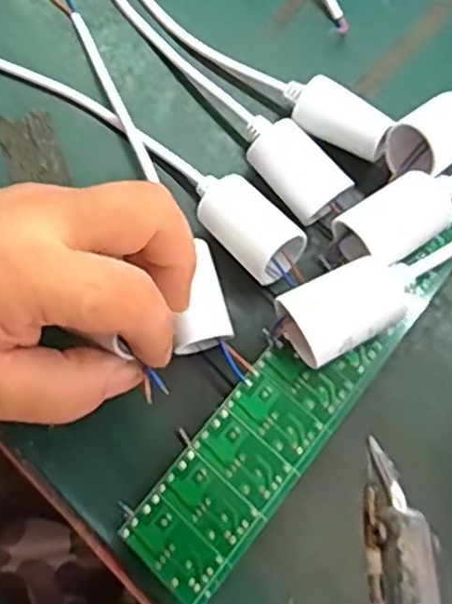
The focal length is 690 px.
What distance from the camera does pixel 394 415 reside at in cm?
31.9

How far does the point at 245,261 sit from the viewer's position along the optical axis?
29.8 centimetres

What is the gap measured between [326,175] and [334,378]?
0.282ft

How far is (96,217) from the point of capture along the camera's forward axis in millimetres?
234

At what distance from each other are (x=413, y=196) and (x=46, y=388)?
0.170 metres

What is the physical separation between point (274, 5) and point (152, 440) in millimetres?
229

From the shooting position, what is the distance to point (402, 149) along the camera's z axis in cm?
31.7

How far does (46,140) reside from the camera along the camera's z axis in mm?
330

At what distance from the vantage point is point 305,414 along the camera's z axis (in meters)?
0.297

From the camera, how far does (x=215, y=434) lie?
0.292m

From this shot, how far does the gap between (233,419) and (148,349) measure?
6.5 centimetres

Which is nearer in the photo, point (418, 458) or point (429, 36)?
point (418, 458)

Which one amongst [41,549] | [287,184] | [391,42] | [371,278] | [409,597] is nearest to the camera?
[409,597]

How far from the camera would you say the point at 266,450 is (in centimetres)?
29.2

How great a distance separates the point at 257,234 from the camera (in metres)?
0.295

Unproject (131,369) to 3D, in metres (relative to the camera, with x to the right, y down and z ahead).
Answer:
(-0.035, 0.023, 0.260)

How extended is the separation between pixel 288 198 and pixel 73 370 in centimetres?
12.7

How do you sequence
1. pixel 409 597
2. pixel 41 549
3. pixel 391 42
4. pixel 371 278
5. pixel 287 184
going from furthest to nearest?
pixel 41 549
pixel 391 42
pixel 287 184
pixel 371 278
pixel 409 597

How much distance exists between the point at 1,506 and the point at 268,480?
20.1 centimetres

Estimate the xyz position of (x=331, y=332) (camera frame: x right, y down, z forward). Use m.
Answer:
(0.039, 0.010, 0.280)

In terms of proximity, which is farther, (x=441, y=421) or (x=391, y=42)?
(x=391, y=42)

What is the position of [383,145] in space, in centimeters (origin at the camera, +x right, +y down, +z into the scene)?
(7.0, -7.0, 31.2)
